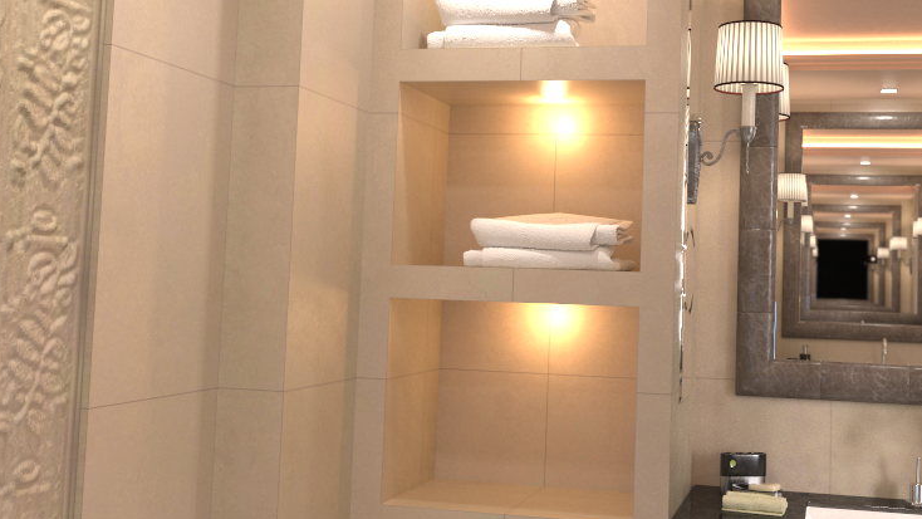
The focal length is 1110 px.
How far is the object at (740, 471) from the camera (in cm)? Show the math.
Opposite edges: (720, 473), (765, 473)
Physical size: about 11.7 cm
Size in the image = 765 - 720 = 45 px
Depth = focal length * physical size / size in the image = 1110 * 11.7 / 45 = 288.6 cm
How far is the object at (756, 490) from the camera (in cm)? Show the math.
Opposite edges: (732, 488), (781, 490)
Physical size: about 12.2 cm
Size in the image = sqrt((781 - 732)^2 + (490 - 488)^2) = 49 px
Depth = focal length * physical size / size in the image = 1110 * 12.2 / 49 = 276.4 cm
